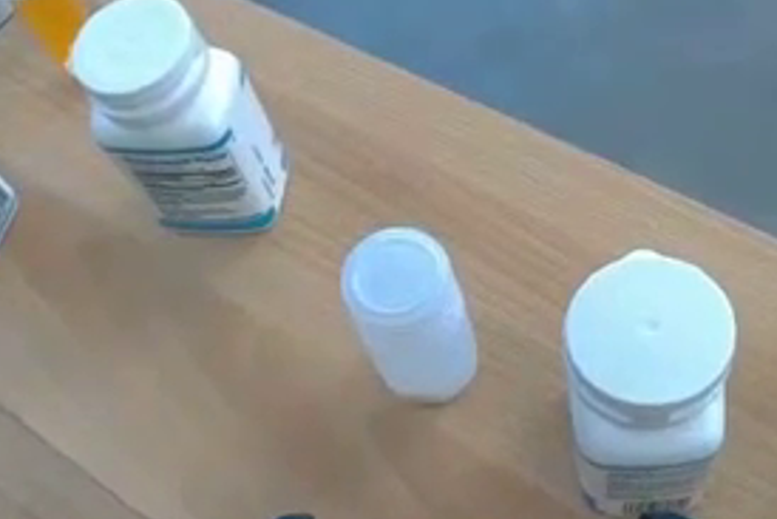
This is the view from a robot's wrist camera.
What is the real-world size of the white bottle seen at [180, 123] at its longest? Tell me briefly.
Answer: Around 3.4 inches, longest side.
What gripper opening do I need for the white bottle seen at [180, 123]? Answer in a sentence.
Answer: It measures about 2.0 inches.
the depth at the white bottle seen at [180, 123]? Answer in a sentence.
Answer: It's 11.4 inches away.
